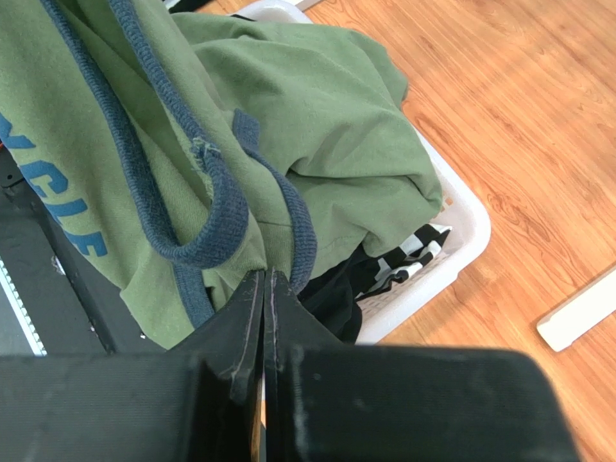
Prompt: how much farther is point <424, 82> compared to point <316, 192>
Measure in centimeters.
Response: 25.2 cm

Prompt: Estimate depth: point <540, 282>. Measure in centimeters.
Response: 48.4 cm

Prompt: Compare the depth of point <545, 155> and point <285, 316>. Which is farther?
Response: Point <545, 155>

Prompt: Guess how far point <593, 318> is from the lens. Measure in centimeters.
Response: 45.4 cm

